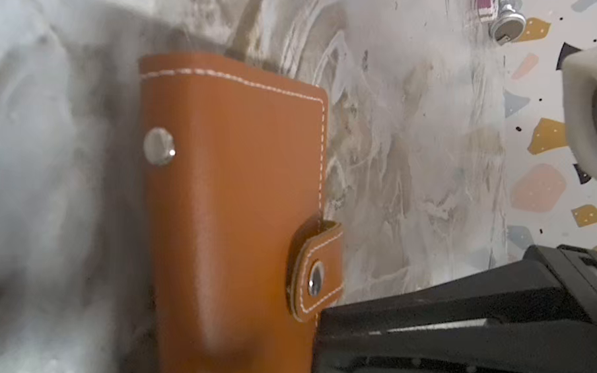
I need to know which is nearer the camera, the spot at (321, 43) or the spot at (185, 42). spot at (185, 42)
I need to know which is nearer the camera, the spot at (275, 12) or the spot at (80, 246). spot at (80, 246)
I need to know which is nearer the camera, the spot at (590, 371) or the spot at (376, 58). spot at (590, 371)
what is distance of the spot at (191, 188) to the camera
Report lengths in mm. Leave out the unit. 83
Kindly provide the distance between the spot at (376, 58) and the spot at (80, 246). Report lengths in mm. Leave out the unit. 171
